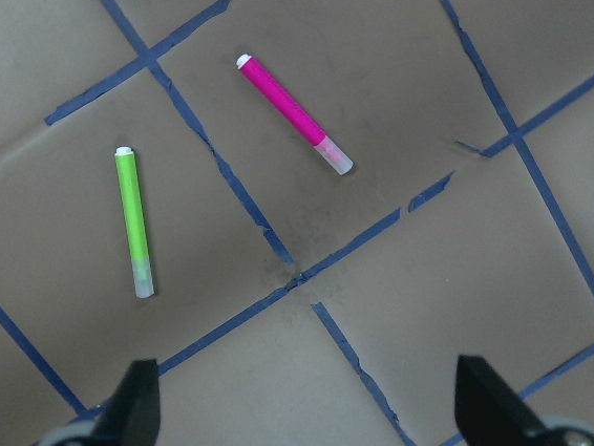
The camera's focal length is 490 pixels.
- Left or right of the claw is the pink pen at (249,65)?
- left
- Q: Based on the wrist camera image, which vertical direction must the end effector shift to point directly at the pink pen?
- up
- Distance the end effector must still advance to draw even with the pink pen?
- 25.8 cm
